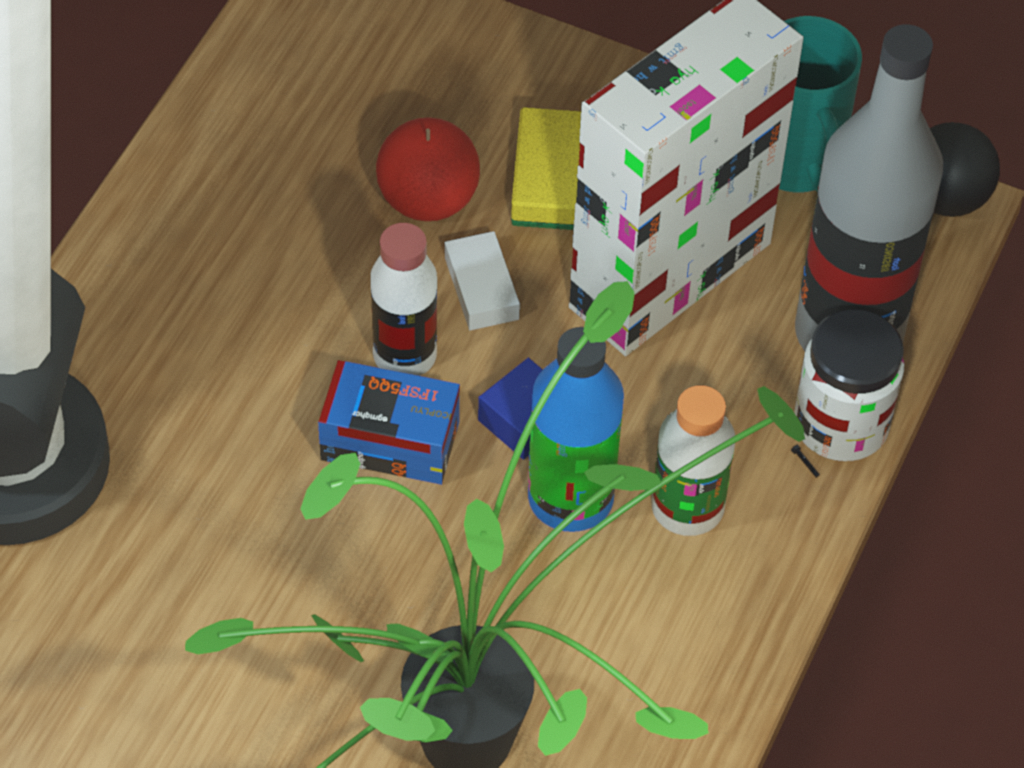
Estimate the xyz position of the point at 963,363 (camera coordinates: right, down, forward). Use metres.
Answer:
(0.485, -0.022, 3.135)

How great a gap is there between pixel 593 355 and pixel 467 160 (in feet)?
0.925

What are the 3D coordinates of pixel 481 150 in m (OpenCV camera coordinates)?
(-0.022, -0.168, 2.100)

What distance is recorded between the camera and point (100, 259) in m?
2.038

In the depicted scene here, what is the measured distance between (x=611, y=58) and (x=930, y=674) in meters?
0.998

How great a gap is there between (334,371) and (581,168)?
0.699ft

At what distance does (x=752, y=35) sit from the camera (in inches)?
73.71

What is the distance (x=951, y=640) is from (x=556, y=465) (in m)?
1.180

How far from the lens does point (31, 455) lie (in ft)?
5.988

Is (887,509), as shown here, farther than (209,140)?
Yes

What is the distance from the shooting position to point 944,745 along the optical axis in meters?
2.878

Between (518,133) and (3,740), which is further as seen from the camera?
(518,133)

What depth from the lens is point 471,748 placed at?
1.761m

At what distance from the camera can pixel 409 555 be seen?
1910 millimetres

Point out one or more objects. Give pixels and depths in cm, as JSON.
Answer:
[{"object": "sponge", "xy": [546, 169], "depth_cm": 205.7}]

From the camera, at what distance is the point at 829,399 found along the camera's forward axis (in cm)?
189.9

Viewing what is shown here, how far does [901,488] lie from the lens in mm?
3044

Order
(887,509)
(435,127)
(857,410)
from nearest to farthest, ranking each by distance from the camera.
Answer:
1. (857,410)
2. (435,127)
3. (887,509)
